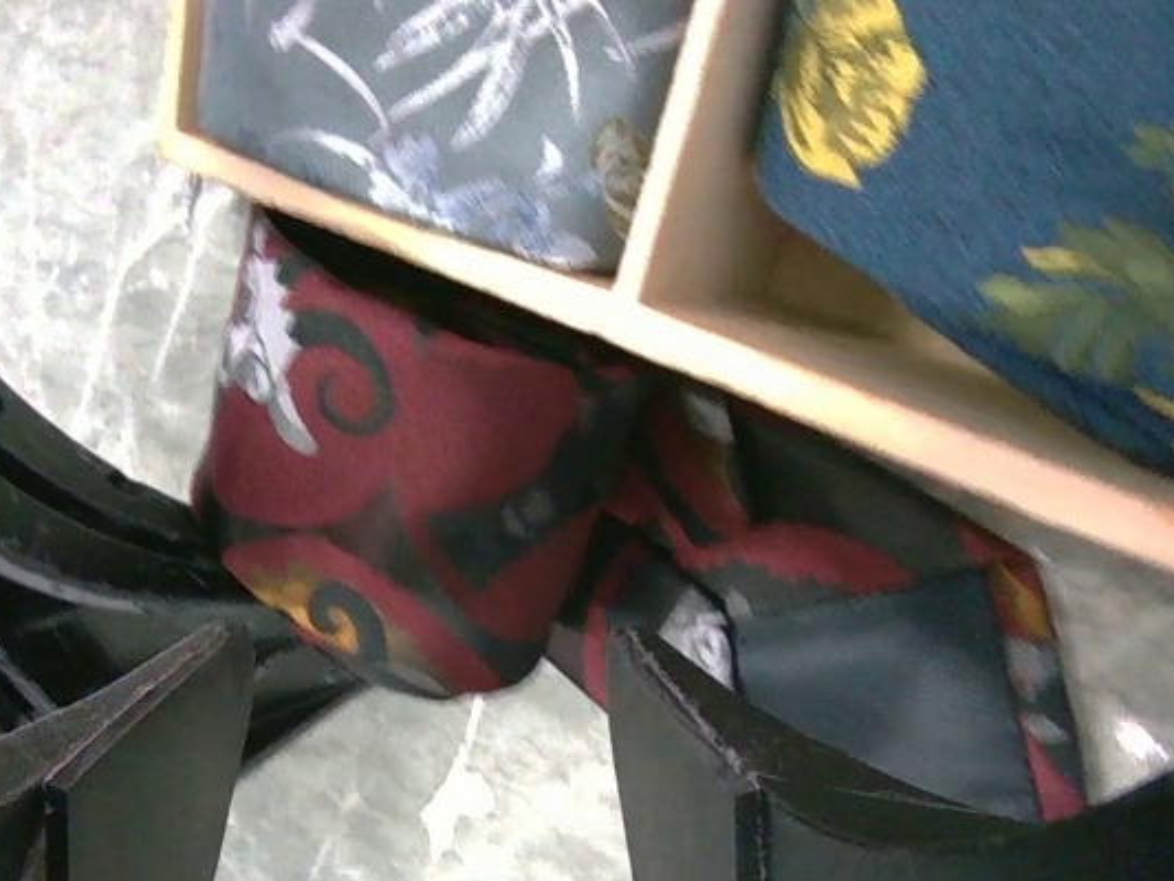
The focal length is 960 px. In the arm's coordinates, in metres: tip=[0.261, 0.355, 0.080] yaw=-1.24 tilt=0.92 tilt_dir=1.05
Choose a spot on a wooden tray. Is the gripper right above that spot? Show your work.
Wooden tray: pixel (741, 329)
Spot straight below the gripper: (543, 600)
Gap right in the image ≈ 0.037 m
Gap up in the image ≈ 0.049 m
Image right, in the arm's axes = (cos(yaw), sin(yaw)) = (cos(-1.24), sin(-1.24)) = (0.325, -0.946)
Image up, in the arm's axes = (-sin(yaw), cos(yaw)) = (0.946, 0.325)
Move = gap right × image right + gap up × image up = 0.037 × (0.325, -0.946) + 0.049 × (0.946, 0.325) = (0.058, -0.019) m
Target = tip + move = (0.261, 0.355) + (0.058, -0.019) = (0.319, 0.336) m
Length of the move = √(0.058² + (-0.019)²) = 0.061 m
Lined up (within 0.02 m)? 0.061 ≥ 0.02, so no
